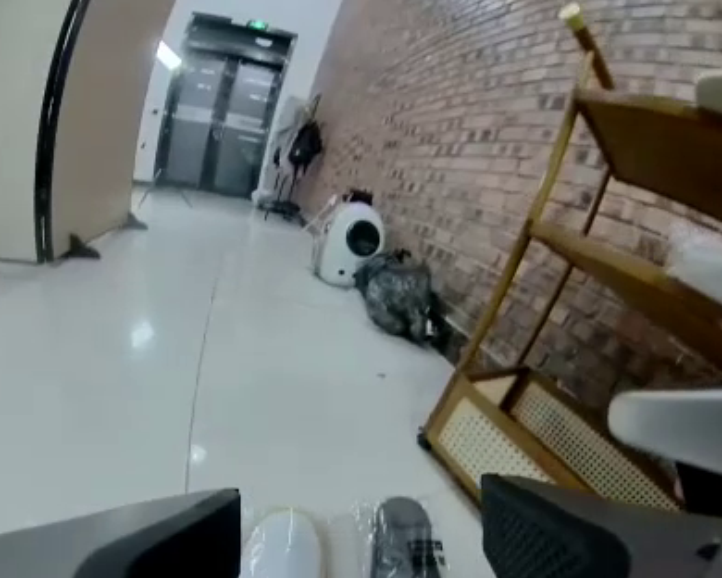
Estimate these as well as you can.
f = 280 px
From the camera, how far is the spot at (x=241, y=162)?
Approximately 4.717 meters.
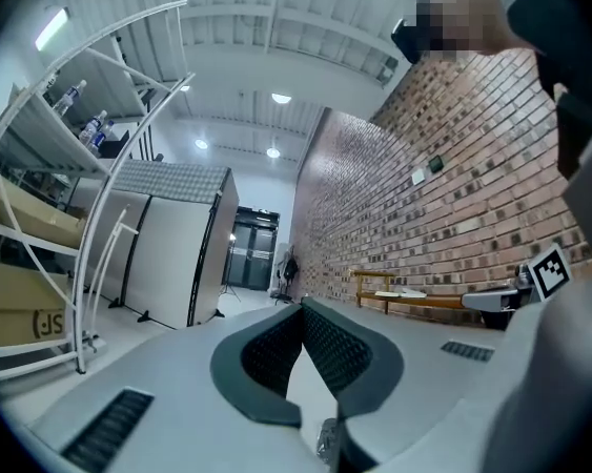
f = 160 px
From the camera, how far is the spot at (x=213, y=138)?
Approximately 5.558 meters.
